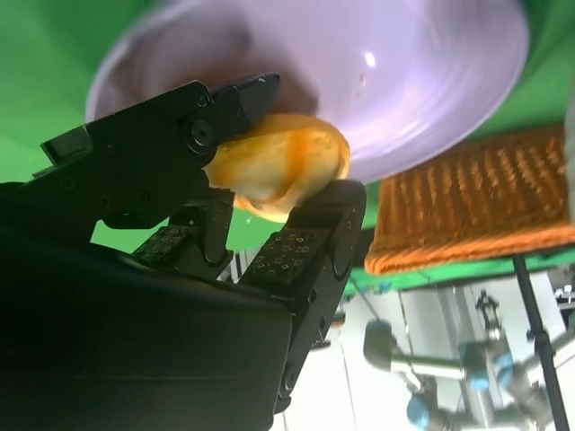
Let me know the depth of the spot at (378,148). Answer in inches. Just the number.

9.8

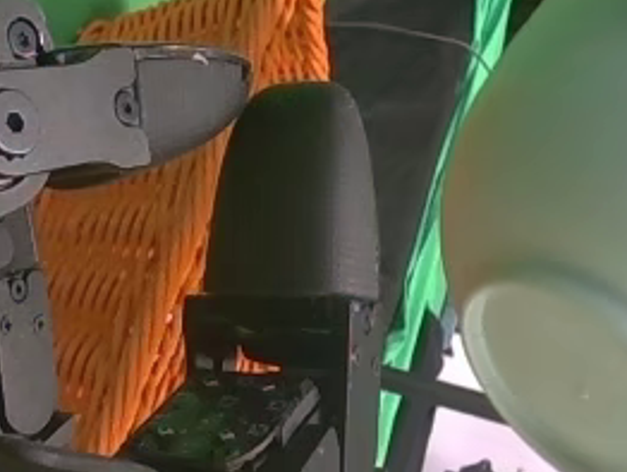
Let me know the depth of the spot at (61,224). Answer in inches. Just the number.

11.9

